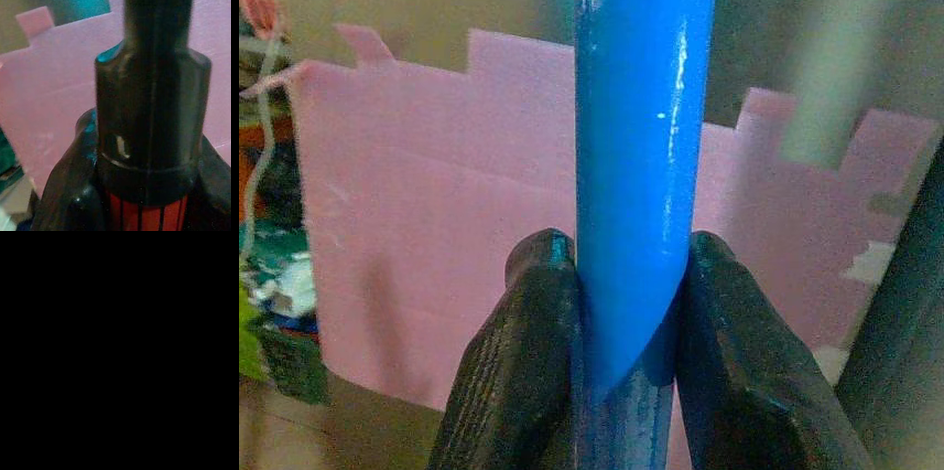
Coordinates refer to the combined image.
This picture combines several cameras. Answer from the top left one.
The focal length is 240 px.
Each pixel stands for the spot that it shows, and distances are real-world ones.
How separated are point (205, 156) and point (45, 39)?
0.274 metres

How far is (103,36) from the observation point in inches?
11.74

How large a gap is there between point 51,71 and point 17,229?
610 mm

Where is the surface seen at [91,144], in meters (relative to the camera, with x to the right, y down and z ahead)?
(-0.007, 0.008, 0.068)

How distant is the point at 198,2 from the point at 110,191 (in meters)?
0.311

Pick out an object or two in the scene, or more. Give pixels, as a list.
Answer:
- black handle (151, 120)

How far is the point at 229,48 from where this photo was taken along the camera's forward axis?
0.328 meters

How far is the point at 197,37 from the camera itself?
12.39 inches

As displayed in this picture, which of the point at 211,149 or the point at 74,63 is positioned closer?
the point at 211,149

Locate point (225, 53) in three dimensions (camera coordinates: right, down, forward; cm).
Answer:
(15.9, -8.9, 33.0)

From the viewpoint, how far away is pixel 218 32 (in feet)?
1.039

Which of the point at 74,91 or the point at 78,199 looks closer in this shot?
the point at 78,199

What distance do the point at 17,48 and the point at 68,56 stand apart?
0.063 m

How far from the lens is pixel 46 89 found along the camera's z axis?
1.034ft

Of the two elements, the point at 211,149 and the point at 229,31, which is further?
the point at 229,31

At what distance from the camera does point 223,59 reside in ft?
1.093

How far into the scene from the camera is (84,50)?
0.301m

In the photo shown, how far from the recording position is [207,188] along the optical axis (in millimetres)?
57
